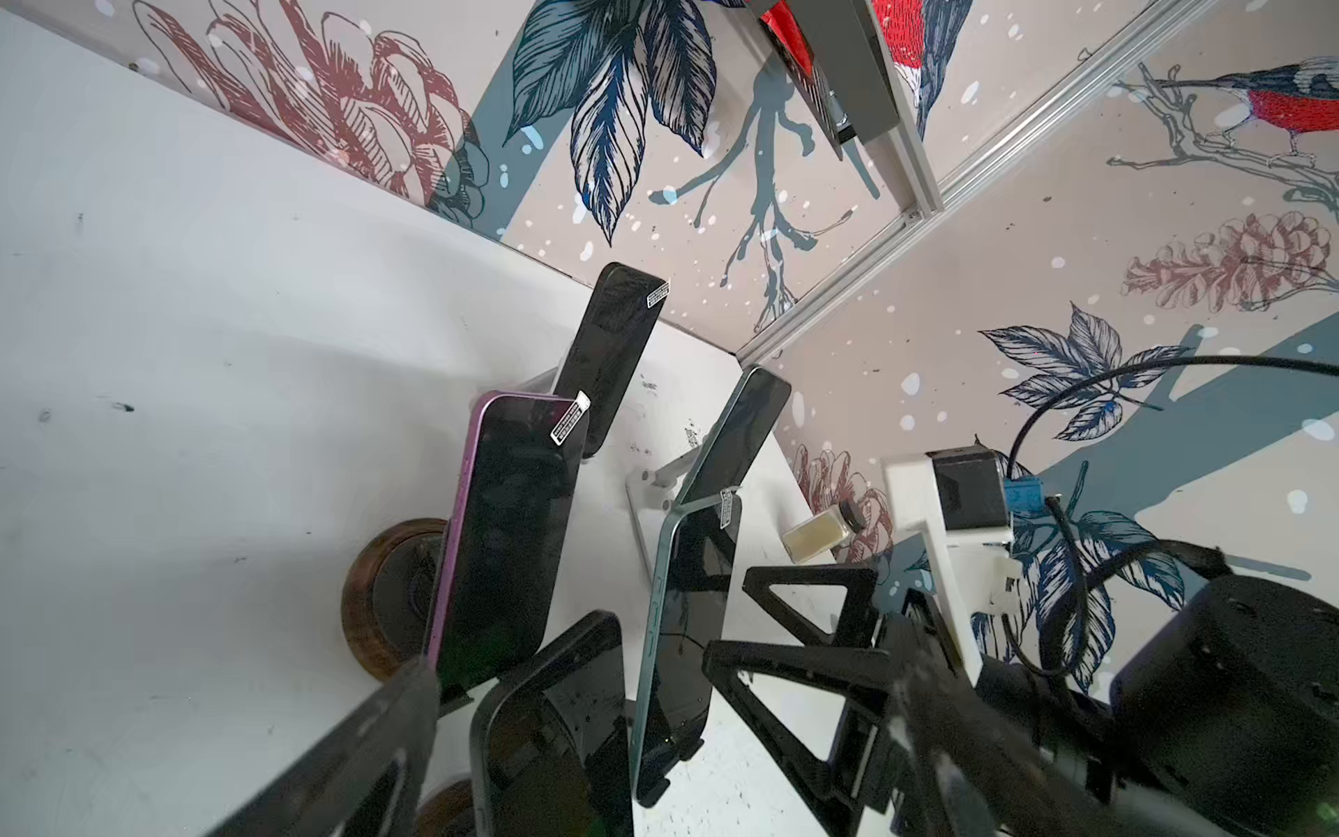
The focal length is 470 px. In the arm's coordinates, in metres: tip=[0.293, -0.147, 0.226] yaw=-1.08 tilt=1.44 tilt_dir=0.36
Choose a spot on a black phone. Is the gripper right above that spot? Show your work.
Black phone: at (557, 725)
Spot straight below the gripper: below the image
Error right in the image ≈ 0.033 m
Error up in the image ≈ 0.024 m
Image right, in the arm's axes = (cos(yaw), sin(yaw)) = (cos(-1.08), sin(-1.08)) = (0.471, -0.882)
Image up, in the arm's axes = (-sin(yaw), cos(yaw)) = (0.882, 0.471)
Move = error right · image right + error up · image up = 0.033 · (0.471, -0.882) + 0.024 · (0.882, 0.471) = (0.037, -0.018) m
Goal = tip + move = (0.293, -0.147) + (0.037, -0.018) = (0.330, -0.165) m
Distance to move = √(0.037² + (-0.018)²) = 0.041 m
Lined up (within 0.02 m)? 0.041 ≥ 0.02, so no
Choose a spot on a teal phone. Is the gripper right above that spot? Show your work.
Teal phone: at (685, 615)
Spot straight below the gripper: below the image
Error right in the image ≈ 0.091 m
Error up in the image ≈ 0.083 m
Image right, in the arm's axes = (cos(yaw), sin(yaw)) = (cos(-1.08), sin(-1.08)) = (0.471, -0.882)
Image up, in the arm's axes = (-sin(yaw), cos(yaw)) = (0.882, 0.471)
Move = error right · image right + error up · image up = 0.091 · (0.471, -0.882) + 0.083 · (0.882, 0.471) = (0.116, -0.041) m
Goal = tip + move = (0.293, -0.147) + (0.116, -0.041) = (0.409, -0.188) m
Distance to move = √(0.116² + (-0.041)²) = 0.123 m
Lined up (within 0.02 m)? 0.123 ≥ 0.02, so no
